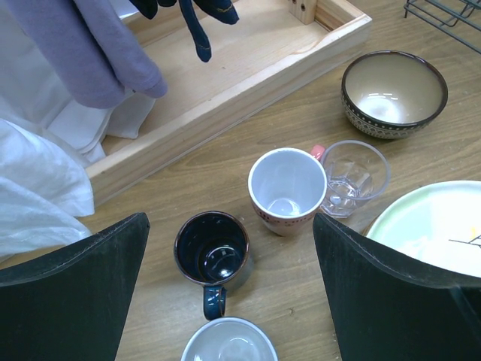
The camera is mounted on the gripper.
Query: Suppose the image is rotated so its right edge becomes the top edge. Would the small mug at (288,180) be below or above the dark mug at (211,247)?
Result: Above
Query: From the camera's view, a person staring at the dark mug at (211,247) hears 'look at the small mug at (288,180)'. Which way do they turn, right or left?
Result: Right
